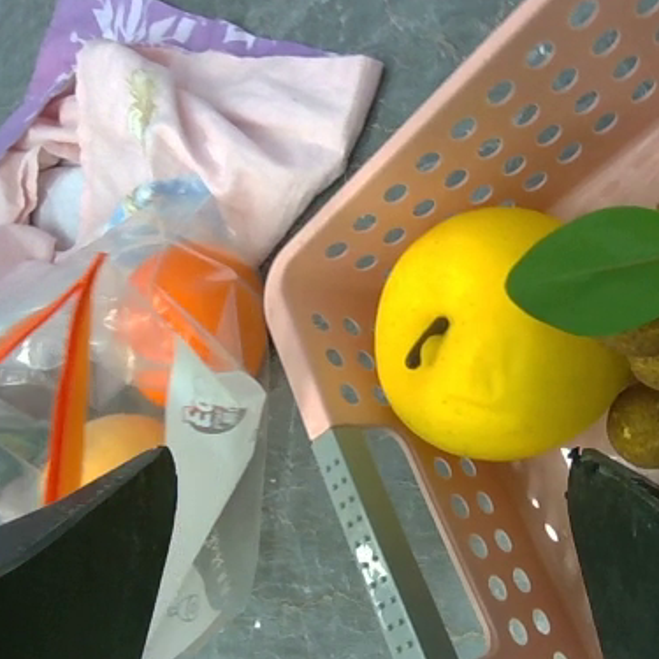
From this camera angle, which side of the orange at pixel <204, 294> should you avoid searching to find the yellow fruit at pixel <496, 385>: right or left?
left
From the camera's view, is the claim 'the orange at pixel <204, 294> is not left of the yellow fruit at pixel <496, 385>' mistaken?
yes
